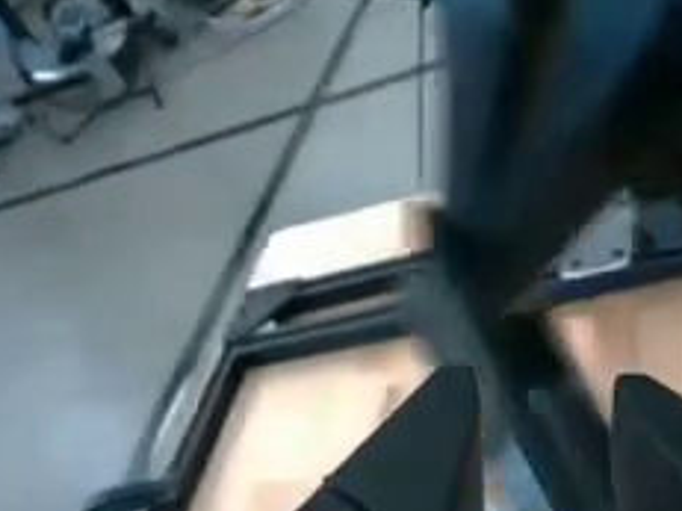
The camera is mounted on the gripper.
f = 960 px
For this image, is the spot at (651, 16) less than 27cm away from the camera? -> Yes.
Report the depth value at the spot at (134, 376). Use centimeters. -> Around 262.2cm.
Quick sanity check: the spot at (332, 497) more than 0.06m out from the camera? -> Yes.
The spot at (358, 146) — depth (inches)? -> Around 117.9in.
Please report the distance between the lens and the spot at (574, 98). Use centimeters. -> Around 16.4cm.
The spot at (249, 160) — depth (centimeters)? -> Around 330.1cm.
